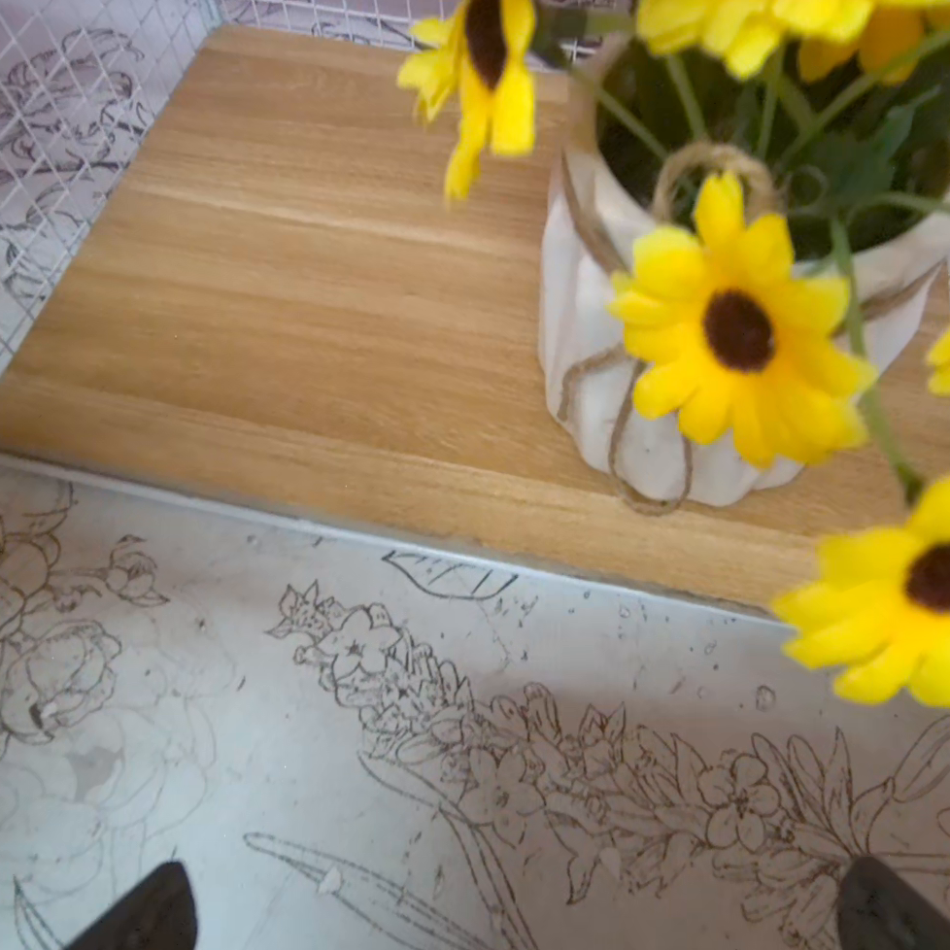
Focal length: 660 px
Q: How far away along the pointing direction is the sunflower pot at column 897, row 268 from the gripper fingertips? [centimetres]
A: The sunflower pot at column 897, row 268: 6 centimetres.
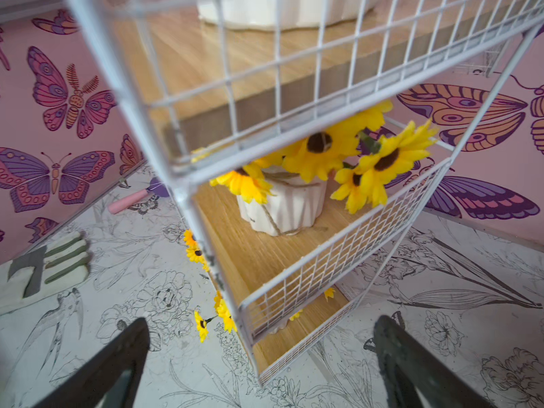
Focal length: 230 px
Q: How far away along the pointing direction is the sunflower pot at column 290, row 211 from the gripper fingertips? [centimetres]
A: The sunflower pot at column 290, row 211: 11 centimetres.
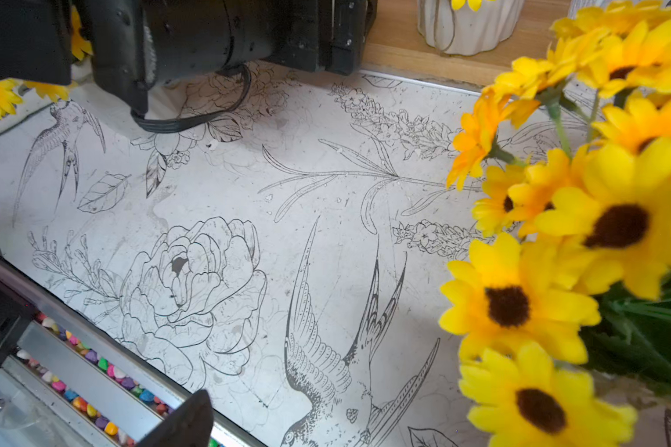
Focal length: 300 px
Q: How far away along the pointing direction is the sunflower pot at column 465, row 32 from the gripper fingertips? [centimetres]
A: The sunflower pot at column 465, row 32: 23 centimetres.
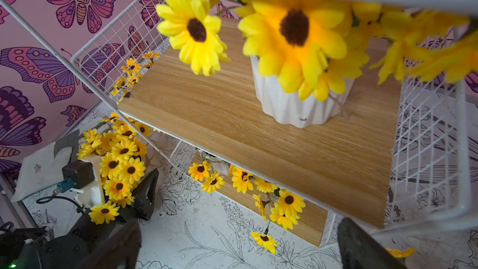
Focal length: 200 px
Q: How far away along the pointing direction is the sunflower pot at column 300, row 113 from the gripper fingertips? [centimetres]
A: The sunflower pot at column 300, row 113: 9 centimetres.
